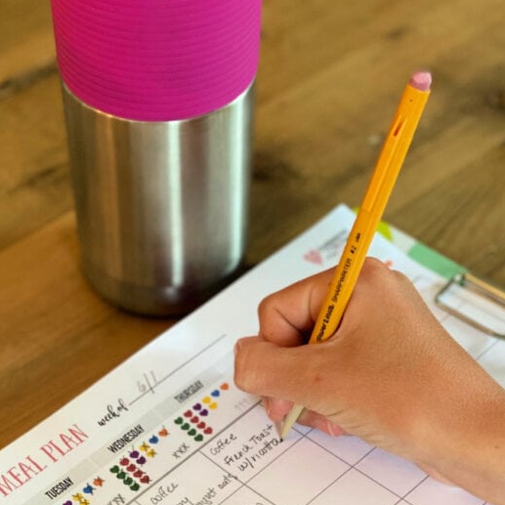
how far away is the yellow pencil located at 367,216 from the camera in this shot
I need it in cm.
63.5 cm
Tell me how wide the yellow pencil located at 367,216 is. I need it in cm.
0.9 cm
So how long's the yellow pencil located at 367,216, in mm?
160 mm
